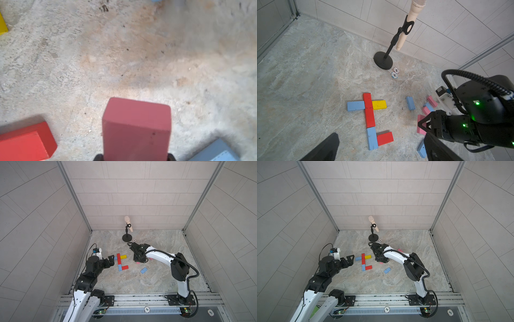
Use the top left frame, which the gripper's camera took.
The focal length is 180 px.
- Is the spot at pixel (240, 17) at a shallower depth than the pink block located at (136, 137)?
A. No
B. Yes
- A. No
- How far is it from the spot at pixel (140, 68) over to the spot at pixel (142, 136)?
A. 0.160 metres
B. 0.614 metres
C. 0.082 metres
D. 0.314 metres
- C. 0.082 metres
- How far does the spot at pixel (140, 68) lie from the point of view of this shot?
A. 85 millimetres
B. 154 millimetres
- B. 154 millimetres
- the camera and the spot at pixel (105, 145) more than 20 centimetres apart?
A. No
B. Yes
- A. No
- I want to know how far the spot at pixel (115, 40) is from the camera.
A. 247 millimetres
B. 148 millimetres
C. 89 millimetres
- B. 148 millimetres
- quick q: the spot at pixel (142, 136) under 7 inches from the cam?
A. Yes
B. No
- A. Yes
